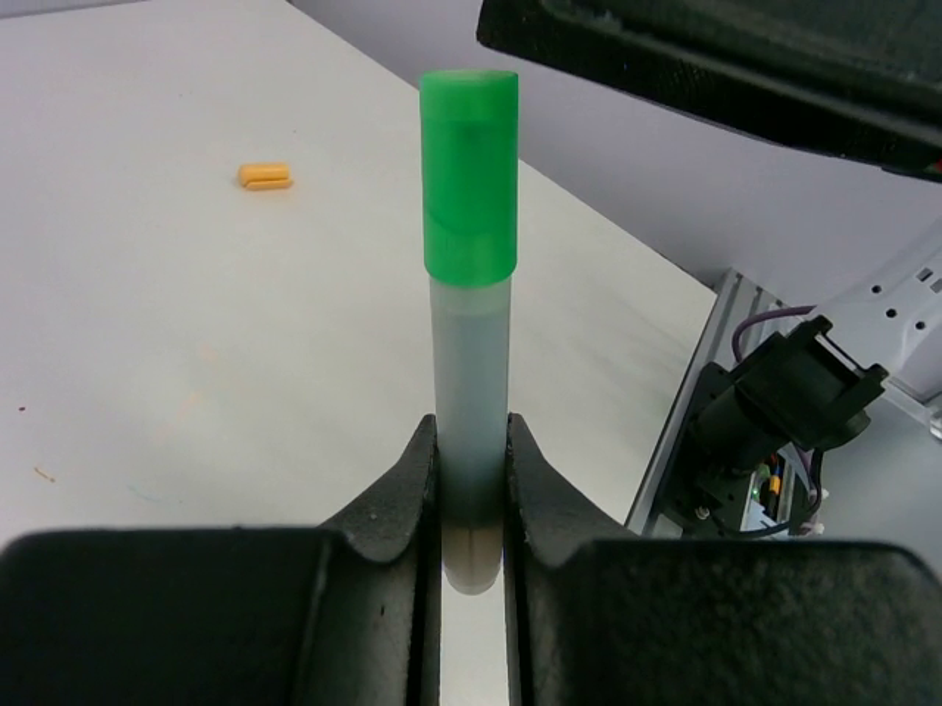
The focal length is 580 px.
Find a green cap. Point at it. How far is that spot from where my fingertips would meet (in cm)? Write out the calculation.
Where the fingertips would meet: at (472, 428), depth ~ 14.9 cm
Green cap: at (468, 106), depth ~ 7.9 cm
Forward = object depth - fingertip depth = 7.9 - 14.9 = -7.0 cm
Right of the fingertips ~ 0.0 cm
Down from the fingertips ~ -5.3 cm
Distance = sqrt(forward**2 + right**2 + down**2) = sqrt((-7.0)**2 + 0.0**2 + (-5.3)**2) = 8.8 cm
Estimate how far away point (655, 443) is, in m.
0.495
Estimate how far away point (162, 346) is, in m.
0.381
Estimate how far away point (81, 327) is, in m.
0.368
